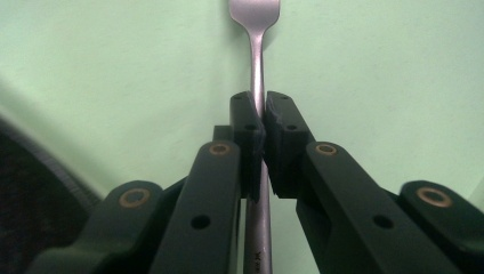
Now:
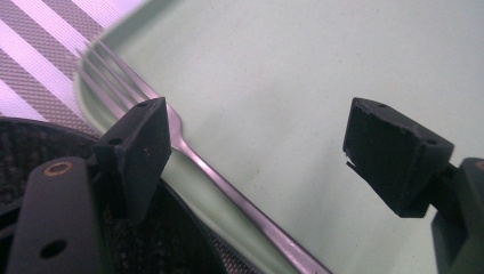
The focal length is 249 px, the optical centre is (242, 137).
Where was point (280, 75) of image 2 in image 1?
[212, 28]
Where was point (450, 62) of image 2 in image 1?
[422, 22]
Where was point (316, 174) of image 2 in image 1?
hidden
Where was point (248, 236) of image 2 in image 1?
hidden
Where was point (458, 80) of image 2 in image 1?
[426, 46]
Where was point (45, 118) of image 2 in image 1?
out of view
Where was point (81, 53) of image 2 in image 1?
out of view
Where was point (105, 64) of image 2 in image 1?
out of view
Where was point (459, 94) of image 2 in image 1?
[423, 63]
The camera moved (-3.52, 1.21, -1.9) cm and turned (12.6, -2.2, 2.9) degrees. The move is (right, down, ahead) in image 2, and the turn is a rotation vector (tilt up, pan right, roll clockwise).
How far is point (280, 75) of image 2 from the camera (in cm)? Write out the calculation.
Match in image 1: (212, 28)
Lens distortion: small
With the camera's turn undone = (212, 28) rotated by (-12.6, 2.2, -2.9) degrees = (220, 90)
Disparity in x = 220 - 280 = -60 px
Pixels from centre = 220 - 242 = -22 px
Depth = (focal length * move right - pixels from centre * move ahead) / disparity = (249 * (-3.52) - (-22) * (-1.9)) / (-60) = (-876.48 - 41.8) / (-60) = -918.28 / (-60) = 15.3 cm
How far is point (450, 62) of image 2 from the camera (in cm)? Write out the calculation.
Match in image 1: (422, 22)
Lens distortion: small
With the camera's turn undone = (422, 22) rotated by (-12.6, 2.2, -2.9) degrees = (418, 73)
Disparity in x = 418 - 450 = -32 px
Pixels from centre = 418 - 242 = 176 px
Depth = (focal length * move right - pixels from centre * move ahead) / disparity = (249 * (-3.52) - 176 * (-1.9)) / (-32) = (-876.48 - (-334.4)) / (-32) = -542.08 / (-32) = 16.9 cm
